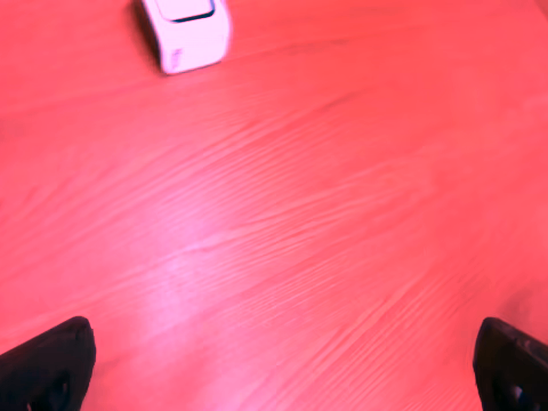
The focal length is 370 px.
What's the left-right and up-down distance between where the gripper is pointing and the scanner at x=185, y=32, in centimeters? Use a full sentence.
Depth aside, aligning with the scanner at x=185, y=32 needs a move of 10.7 centimeters to the left and 6.6 centimeters up.

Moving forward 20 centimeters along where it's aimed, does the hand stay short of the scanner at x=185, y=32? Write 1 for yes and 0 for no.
1

